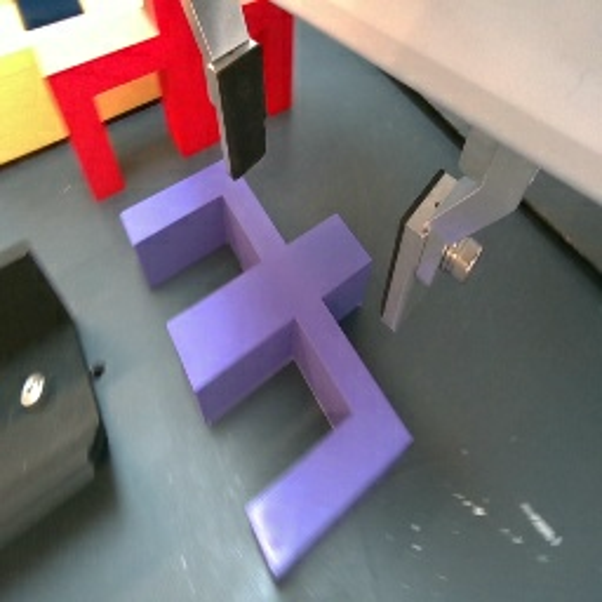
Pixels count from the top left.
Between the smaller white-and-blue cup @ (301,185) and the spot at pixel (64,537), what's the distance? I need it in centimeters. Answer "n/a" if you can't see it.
n/a
